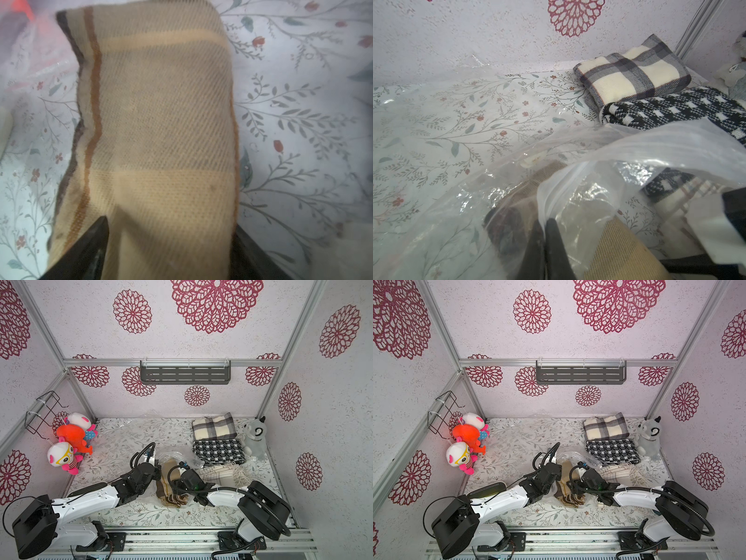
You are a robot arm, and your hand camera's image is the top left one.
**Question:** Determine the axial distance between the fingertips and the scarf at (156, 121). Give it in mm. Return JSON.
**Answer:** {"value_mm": 29}

